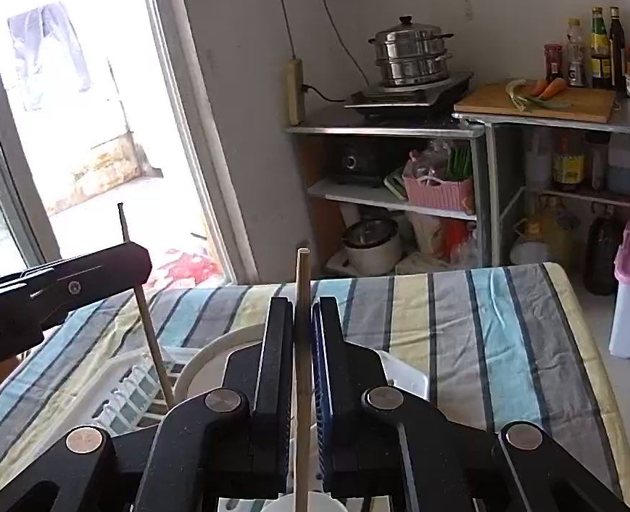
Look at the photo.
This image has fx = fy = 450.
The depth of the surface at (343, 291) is 0.594 m.
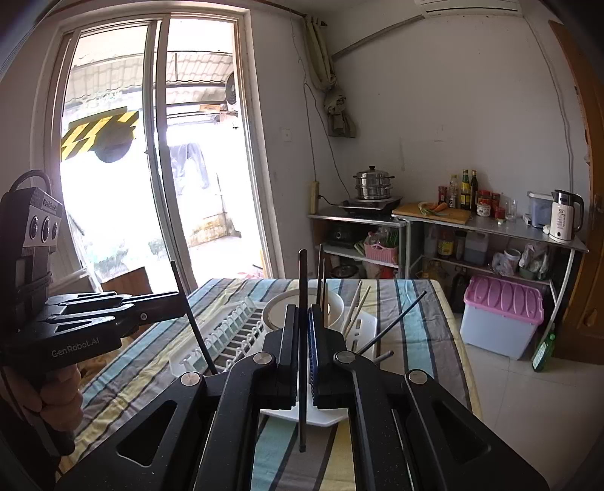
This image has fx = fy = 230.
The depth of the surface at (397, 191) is 1.605 m.
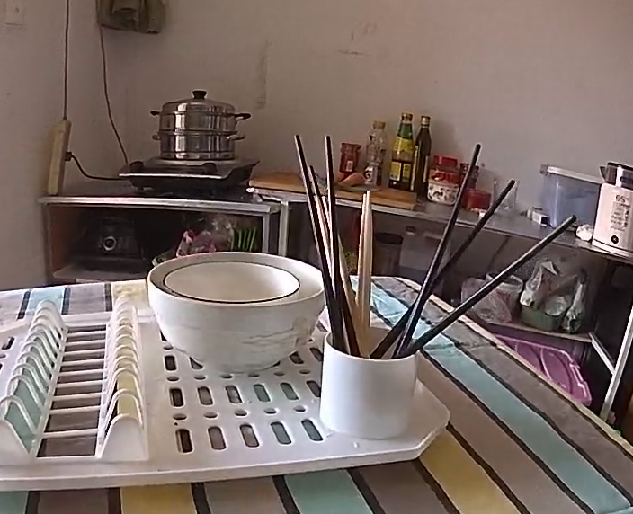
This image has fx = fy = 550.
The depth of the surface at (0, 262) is 1.407 m.
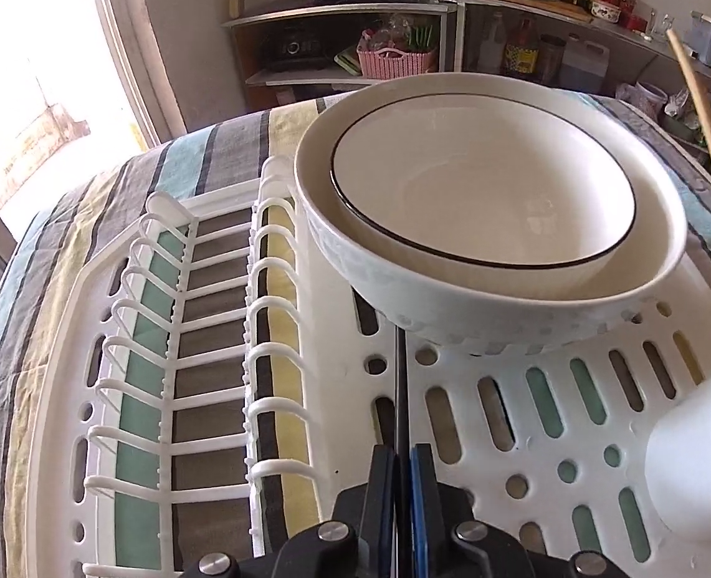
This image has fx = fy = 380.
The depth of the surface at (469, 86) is 0.170 m.
